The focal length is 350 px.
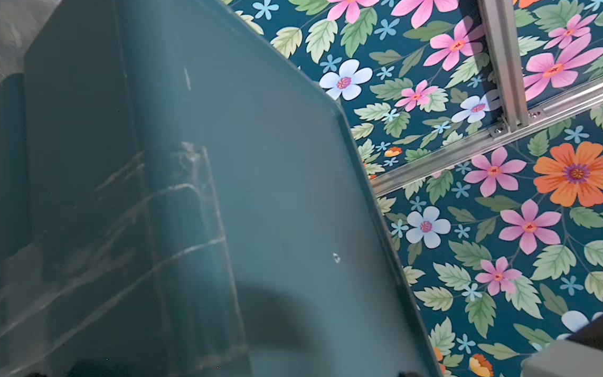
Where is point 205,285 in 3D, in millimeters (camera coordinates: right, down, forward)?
(-21, 20, 74)

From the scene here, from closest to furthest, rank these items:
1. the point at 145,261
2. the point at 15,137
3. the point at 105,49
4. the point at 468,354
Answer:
the point at 145,261, the point at 105,49, the point at 15,137, the point at 468,354

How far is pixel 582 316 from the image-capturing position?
70.0cm

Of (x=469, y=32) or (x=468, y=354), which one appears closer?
(x=469, y=32)

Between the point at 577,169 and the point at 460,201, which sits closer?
the point at 577,169

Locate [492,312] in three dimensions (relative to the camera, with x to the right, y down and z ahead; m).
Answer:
(0.352, 0.224, 0.763)

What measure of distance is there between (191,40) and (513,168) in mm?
826

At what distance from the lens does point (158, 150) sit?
8.4 centimetres

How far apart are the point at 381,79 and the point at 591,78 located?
0.394 meters

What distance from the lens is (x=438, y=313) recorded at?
80.6 cm

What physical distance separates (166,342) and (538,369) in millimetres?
137

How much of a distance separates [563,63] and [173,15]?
77.3cm

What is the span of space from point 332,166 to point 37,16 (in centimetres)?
34.6

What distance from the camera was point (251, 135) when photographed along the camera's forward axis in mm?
140

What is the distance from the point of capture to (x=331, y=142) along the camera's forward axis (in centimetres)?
22.9

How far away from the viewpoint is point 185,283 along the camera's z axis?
72 millimetres

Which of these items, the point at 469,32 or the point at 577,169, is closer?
the point at 469,32

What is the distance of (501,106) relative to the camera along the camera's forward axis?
0.786 meters

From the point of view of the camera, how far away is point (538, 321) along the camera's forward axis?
2.385ft

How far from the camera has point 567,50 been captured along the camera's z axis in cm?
67.9

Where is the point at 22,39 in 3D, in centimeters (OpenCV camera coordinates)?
(-26.8, -13.5, 29.4)

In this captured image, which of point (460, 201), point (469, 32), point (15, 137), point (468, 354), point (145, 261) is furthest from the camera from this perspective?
point (460, 201)

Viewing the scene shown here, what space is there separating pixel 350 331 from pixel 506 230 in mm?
731
